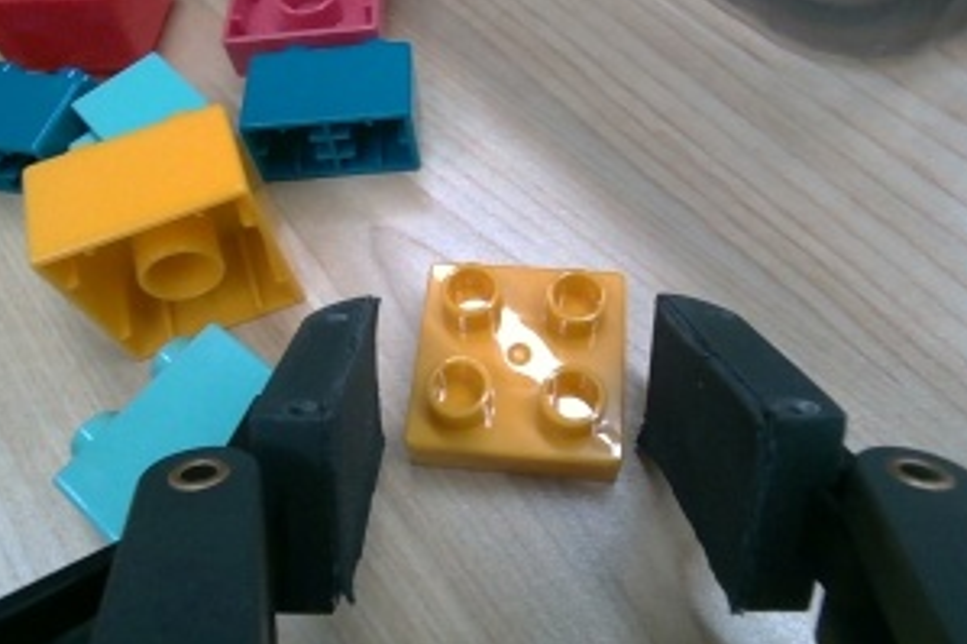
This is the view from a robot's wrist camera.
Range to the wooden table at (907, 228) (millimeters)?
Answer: 123 mm
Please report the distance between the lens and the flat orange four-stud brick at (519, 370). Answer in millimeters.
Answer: 104 mm
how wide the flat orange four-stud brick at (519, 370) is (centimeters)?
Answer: 3 cm
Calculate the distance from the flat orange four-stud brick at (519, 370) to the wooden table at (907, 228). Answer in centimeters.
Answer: 8 cm
